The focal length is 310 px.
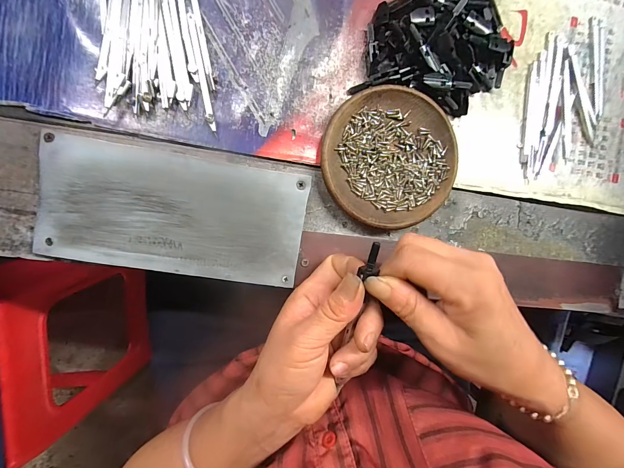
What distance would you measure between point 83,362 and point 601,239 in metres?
1.11

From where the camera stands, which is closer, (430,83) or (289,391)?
(289,391)

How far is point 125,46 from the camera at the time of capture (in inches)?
9.19

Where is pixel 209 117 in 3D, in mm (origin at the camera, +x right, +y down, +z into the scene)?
(-82, -93, 249)

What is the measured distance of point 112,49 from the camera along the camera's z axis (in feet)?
0.76

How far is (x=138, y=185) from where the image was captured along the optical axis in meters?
0.24

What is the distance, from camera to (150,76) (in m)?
0.24

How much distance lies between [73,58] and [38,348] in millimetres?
420

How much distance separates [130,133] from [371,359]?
0.25 meters

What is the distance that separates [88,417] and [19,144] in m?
0.95

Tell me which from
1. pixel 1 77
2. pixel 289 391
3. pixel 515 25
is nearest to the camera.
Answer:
pixel 289 391

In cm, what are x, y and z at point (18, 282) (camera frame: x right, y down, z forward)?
(-40.3, 6.6, 42.5)

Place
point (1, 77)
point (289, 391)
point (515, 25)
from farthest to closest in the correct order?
point (515, 25) → point (1, 77) → point (289, 391)

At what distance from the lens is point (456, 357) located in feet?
0.61

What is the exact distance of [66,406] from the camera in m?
0.49

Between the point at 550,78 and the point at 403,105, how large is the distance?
14.6 centimetres

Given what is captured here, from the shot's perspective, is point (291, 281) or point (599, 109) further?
point (599, 109)

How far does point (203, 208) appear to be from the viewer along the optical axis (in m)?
0.25

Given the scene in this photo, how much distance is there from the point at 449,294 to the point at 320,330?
0.08 metres

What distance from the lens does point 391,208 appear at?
268 mm

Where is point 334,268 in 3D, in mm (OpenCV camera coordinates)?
(18, 26, 239)

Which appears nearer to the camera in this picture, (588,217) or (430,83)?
(430,83)

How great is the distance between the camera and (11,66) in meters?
0.23
